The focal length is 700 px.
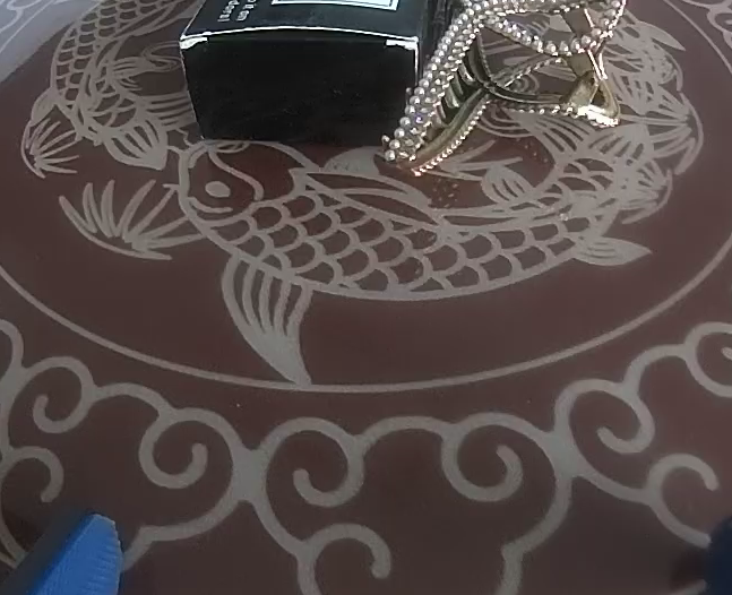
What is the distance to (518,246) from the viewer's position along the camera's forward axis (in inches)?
6.00

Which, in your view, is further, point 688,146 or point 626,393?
point 688,146

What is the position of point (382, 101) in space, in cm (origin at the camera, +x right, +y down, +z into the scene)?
(0.4, -4.7, 16.2)

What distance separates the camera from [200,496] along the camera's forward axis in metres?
0.120

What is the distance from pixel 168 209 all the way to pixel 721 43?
0.612 feet

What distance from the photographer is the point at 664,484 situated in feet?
0.382

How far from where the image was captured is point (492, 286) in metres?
0.146

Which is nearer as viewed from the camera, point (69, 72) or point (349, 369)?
point (349, 369)

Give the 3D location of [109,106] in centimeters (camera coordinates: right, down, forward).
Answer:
(-7.7, -5.7, 19.4)

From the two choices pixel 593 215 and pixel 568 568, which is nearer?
pixel 568 568

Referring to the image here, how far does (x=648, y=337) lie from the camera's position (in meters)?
0.136

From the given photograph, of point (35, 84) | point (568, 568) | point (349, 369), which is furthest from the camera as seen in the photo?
point (35, 84)

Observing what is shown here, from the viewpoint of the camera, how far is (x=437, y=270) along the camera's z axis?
0.490 ft

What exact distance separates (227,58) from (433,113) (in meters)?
0.051

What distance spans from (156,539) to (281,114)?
0.344 ft

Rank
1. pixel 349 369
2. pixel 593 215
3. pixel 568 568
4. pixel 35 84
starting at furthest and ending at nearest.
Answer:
pixel 35 84 → pixel 593 215 → pixel 349 369 → pixel 568 568

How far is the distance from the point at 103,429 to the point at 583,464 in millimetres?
92

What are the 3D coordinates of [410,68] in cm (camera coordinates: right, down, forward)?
(1.0, -5.2, 15.2)

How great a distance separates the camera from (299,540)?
0.115m

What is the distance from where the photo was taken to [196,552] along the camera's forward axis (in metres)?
0.114

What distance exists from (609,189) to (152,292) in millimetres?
111

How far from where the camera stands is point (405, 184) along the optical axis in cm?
16.6

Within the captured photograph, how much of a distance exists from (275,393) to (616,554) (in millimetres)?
70
